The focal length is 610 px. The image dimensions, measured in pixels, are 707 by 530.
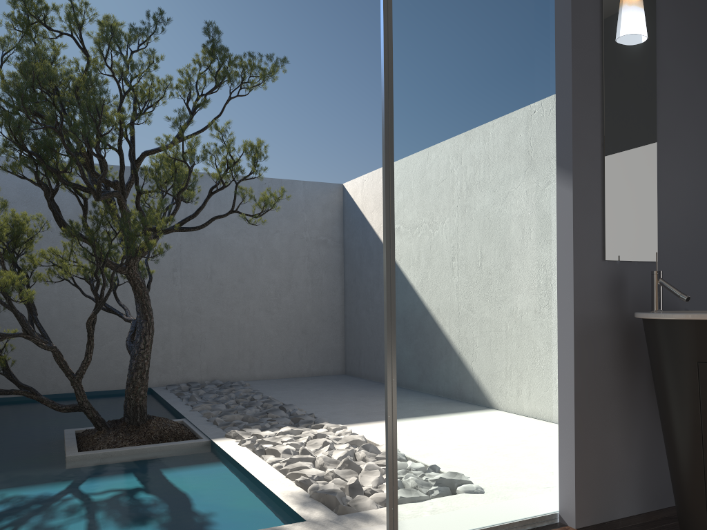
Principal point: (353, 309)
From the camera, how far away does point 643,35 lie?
9.28ft

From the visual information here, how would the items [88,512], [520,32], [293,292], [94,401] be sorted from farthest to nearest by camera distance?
[293,292]
[94,401]
[88,512]
[520,32]

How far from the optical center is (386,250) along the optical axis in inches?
95.8

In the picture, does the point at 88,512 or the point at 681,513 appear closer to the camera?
the point at 681,513

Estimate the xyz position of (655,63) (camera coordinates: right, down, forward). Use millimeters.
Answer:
(1457, -1185, 2946)

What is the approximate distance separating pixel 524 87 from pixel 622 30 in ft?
1.85

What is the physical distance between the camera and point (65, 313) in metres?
7.24

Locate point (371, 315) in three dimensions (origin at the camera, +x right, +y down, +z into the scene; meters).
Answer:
(0.23, 0.08, 8.10)

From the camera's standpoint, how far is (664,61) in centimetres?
299

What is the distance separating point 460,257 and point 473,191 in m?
0.29

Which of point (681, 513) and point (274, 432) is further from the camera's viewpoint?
point (274, 432)

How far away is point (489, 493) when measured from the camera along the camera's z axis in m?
2.68

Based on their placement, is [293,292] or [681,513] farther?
[293,292]

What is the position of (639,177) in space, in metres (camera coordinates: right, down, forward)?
(1.36, -0.63, 2.90)

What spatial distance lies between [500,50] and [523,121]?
32 centimetres

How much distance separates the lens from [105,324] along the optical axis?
7.43 metres

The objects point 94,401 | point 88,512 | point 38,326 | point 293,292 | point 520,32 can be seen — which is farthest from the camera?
point 293,292

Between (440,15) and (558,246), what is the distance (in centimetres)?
113

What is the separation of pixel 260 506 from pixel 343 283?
5.76 meters

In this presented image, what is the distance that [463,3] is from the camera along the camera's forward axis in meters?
2.60

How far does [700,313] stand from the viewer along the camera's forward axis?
2.31 m

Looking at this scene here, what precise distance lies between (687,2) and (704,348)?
6.13ft

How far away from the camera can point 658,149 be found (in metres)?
2.97
